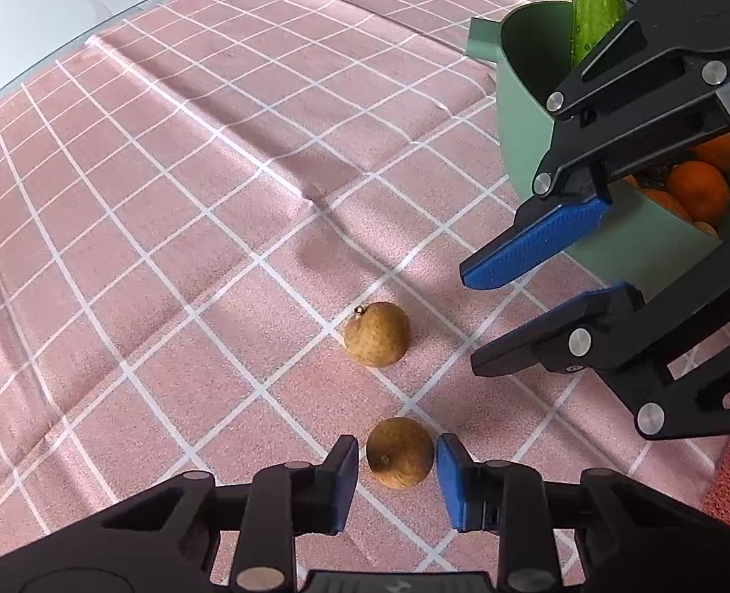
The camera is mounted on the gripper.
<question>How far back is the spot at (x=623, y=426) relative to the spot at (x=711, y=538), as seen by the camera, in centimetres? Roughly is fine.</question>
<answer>13 centimetres</answer>
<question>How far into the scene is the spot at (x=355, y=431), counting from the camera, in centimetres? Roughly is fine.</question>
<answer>18 centimetres</answer>
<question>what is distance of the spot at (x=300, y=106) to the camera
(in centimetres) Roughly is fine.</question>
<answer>27 centimetres</answer>
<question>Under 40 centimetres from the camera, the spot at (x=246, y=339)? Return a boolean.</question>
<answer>True</answer>
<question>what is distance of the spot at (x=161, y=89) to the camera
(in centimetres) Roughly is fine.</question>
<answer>29 centimetres</answer>
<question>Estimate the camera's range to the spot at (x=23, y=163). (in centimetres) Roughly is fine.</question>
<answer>26 centimetres</answer>
